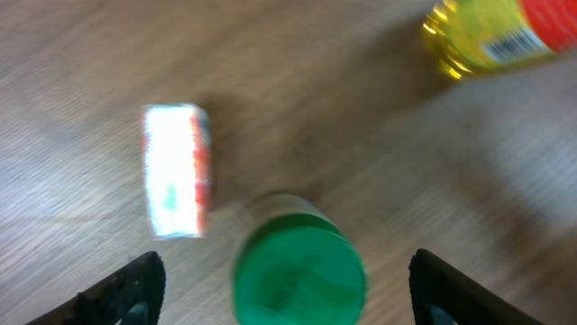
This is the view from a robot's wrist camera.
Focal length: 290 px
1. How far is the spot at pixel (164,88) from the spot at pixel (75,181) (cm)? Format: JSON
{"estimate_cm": 8.8}
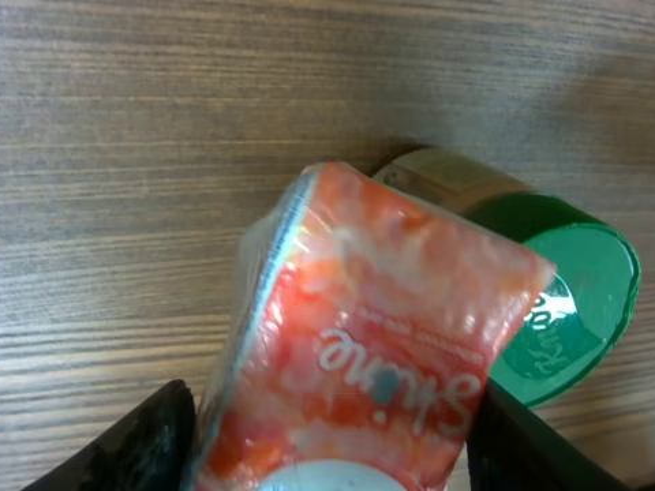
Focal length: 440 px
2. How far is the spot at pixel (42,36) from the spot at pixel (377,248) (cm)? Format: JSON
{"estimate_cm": 12.9}
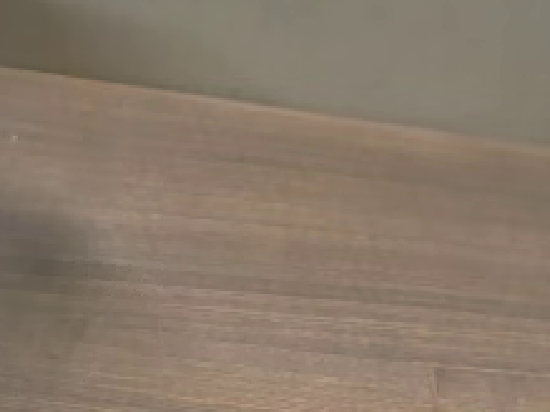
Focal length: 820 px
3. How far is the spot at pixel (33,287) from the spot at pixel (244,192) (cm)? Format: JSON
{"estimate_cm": 15.3}
